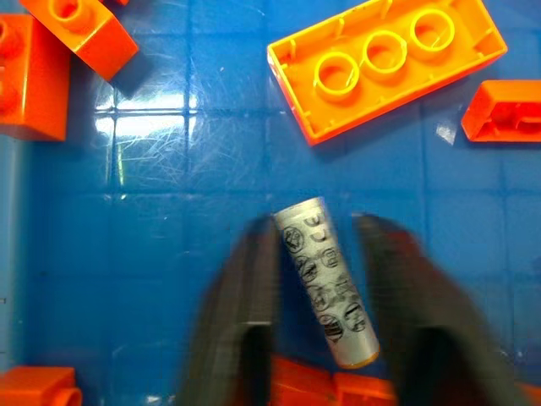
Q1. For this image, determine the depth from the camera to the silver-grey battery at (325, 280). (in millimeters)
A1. 99 millimeters

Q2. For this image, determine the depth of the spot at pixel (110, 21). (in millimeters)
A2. 102 millimeters

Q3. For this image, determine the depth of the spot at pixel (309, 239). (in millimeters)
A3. 99 millimeters

